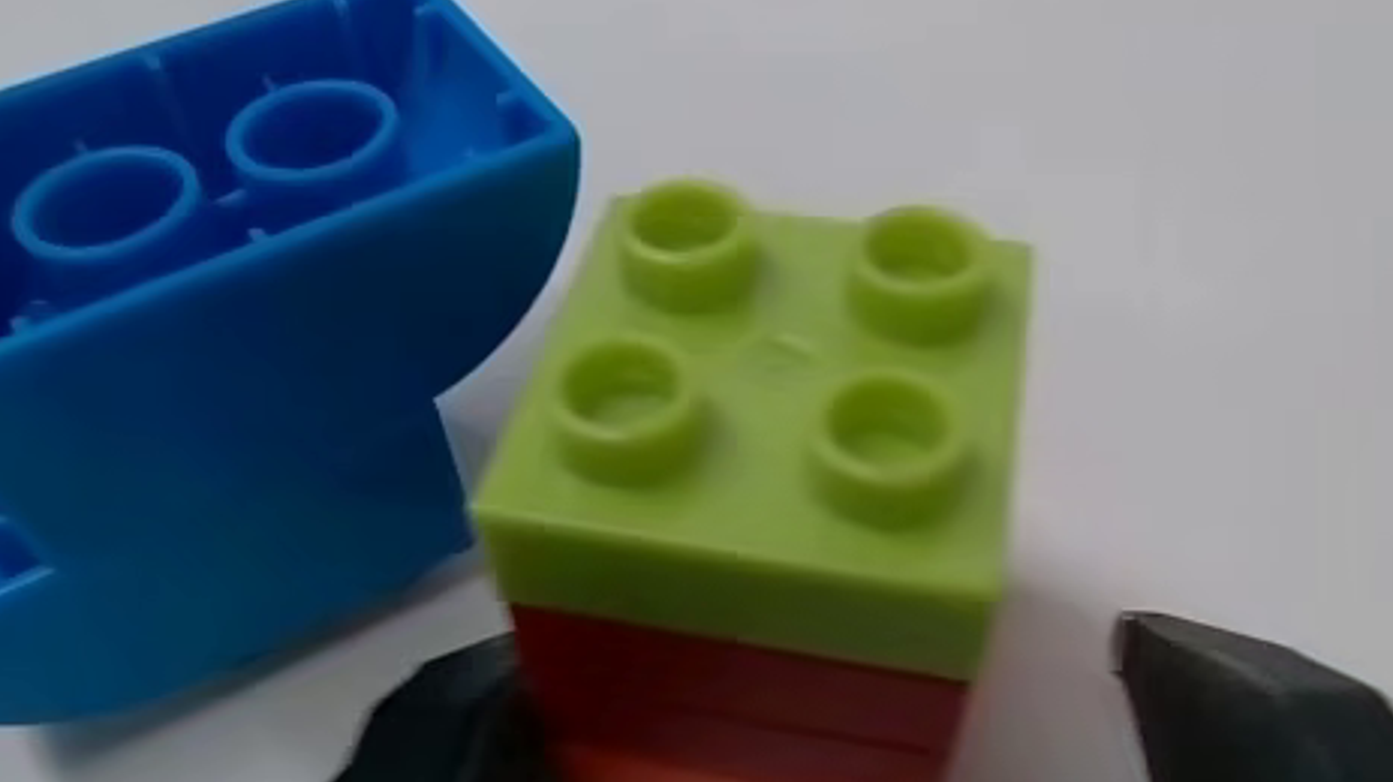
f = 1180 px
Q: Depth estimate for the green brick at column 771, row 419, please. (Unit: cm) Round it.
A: Around 8 centimeters.
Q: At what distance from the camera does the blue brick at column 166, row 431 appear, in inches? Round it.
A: Around 3 inches.
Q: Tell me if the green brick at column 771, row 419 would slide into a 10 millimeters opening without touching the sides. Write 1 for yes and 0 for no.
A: 0
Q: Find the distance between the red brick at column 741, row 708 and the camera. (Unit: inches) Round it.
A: Around 3 inches.
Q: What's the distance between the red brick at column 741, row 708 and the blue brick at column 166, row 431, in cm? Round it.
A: Around 5 centimeters.
